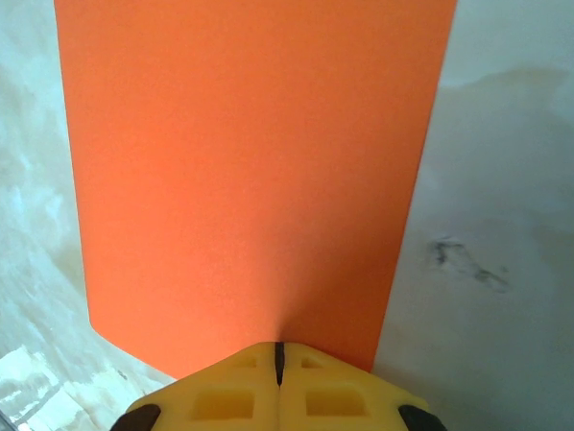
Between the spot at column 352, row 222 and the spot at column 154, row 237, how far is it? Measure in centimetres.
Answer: ~6.1 cm
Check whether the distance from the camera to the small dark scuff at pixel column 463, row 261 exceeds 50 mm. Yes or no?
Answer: Yes
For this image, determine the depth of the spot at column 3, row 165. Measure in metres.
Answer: ~0.146 m
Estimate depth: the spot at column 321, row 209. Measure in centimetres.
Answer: ~7.6 cm
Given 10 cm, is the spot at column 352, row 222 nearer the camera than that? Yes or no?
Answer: Yes
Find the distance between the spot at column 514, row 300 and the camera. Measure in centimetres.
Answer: ~6.2 cm
